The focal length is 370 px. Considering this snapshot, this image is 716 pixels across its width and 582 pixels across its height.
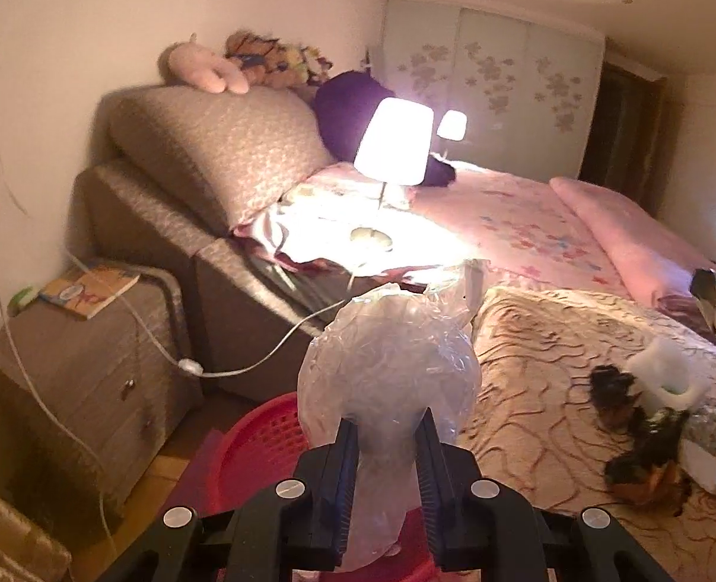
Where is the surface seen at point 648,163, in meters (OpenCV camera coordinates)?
(2.907, -1.424, 2.705)

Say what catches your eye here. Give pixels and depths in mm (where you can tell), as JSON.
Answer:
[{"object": "brown bedside cabinet", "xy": [80, 365], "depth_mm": 534}, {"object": "crumpled clear plastic bag", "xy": [389, 365]}, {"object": "red basket", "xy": [264, 460], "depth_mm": 306}, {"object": "lit lamp", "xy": [393, 142], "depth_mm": 772}, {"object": "rose-patterned cover", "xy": [561, 365], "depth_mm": 307}, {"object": "white roll", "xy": [665, 374], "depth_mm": 237}]

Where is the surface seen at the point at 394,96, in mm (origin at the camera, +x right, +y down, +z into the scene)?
(153, -901, 1513)

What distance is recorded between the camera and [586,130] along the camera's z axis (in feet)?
9.57

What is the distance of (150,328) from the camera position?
28.43 inches

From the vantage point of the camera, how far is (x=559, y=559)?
0.05 meters

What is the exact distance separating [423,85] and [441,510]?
12.675ft

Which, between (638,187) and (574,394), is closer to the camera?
(574,394)

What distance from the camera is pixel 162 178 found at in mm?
822

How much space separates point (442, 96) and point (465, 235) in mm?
2899

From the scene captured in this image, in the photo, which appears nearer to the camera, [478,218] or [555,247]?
[555,247]

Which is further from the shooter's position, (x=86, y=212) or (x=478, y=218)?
(x=478, y=218)

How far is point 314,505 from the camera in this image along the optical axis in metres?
0.07

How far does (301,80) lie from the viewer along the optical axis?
1565 mm

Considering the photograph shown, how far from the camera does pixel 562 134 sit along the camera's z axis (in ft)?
9.94

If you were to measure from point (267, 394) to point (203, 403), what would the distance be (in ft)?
0.73

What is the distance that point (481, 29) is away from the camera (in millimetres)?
2805

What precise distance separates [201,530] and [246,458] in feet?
0.84
